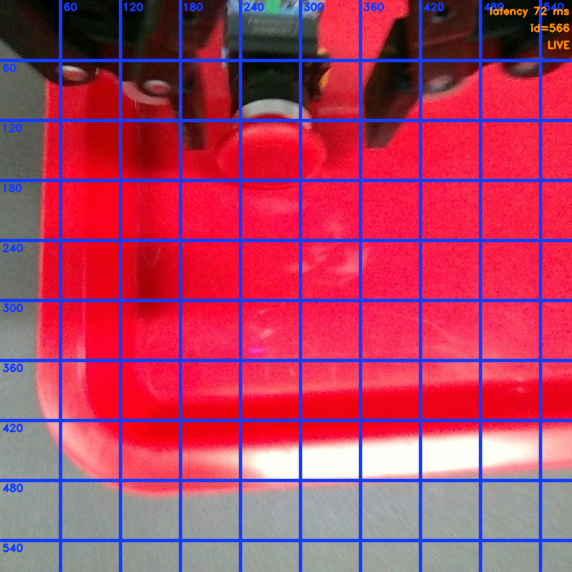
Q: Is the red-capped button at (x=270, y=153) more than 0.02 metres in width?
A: Yes.
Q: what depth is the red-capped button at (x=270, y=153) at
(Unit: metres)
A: In camera coordinates, the red-capped button at (x=270, y=153) has a depth of 0.156 metres.
